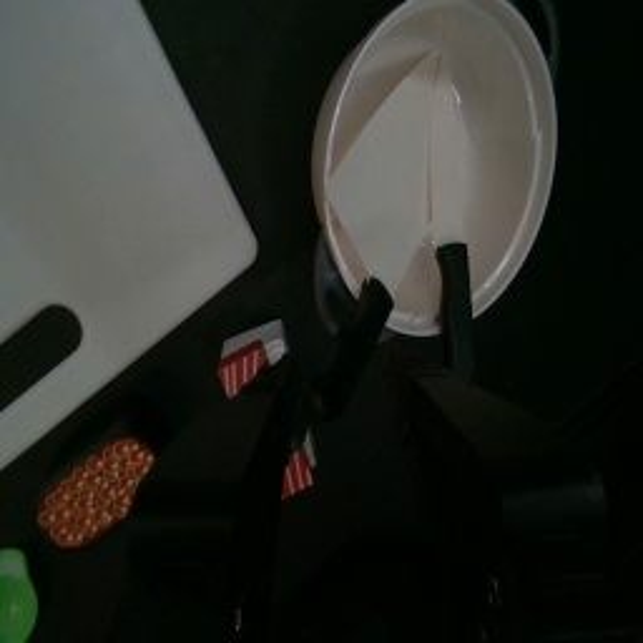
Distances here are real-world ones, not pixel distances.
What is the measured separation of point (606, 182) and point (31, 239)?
0.36 metres

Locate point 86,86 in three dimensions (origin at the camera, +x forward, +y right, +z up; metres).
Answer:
(0.180, -0.108, 0.082)

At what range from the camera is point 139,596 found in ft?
0.22

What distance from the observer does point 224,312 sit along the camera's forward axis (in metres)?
0.23

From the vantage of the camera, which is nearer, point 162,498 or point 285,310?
point 162,498

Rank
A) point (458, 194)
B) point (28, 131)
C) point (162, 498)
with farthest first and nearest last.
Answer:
point (458, 194) → point (28, 131) → point (162, 498)

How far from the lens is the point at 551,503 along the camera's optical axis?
2.77 inches

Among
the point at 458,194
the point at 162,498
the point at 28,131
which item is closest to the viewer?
the point at 162,498

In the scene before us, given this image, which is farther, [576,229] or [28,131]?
[576,229]

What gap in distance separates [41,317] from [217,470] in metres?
0.18

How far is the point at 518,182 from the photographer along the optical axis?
0.762ft

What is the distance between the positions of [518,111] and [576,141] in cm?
7.8

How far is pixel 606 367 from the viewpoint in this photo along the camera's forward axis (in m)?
0.33

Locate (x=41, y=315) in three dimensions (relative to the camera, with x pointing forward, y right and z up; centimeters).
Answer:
(20.3, -14.5, 0.3)

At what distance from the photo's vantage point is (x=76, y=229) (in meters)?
0.20

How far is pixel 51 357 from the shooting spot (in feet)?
0.69

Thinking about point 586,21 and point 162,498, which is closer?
point 162,498

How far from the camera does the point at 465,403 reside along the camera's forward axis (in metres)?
0.10

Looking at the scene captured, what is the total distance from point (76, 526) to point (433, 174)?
24.8cm

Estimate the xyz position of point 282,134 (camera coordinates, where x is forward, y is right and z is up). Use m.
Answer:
(0.208, -0.020, 0.075)

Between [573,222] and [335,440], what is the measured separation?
206mm

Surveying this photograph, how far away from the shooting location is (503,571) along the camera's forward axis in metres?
0.07

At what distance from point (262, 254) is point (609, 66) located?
24.0 centimetres
